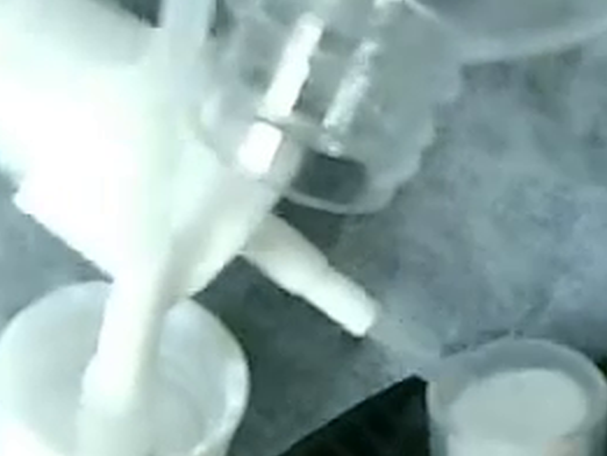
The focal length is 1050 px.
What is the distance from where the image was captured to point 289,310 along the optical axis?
0.12 m

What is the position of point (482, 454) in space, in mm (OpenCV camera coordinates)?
(18, 24, 107)

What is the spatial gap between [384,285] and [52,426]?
0.04 metres

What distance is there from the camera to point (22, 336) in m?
0.11

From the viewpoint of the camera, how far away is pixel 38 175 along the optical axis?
0.332ft

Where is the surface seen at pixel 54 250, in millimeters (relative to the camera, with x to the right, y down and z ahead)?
(-27, 3, 123)

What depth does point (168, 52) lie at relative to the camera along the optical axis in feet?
0.32

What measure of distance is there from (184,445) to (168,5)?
46 millimetres

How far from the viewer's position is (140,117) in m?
0.10

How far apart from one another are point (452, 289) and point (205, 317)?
0.03 meters

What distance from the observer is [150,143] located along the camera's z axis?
96mm

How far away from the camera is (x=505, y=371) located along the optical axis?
0.11 m

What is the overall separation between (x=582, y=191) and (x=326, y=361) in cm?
3.6

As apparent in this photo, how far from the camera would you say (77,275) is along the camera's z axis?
0.12m

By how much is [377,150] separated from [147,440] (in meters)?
0.04

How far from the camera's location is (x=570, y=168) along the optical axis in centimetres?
10.7

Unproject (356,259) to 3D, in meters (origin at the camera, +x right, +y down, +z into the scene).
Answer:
(0.006, 0.003, 0.116)
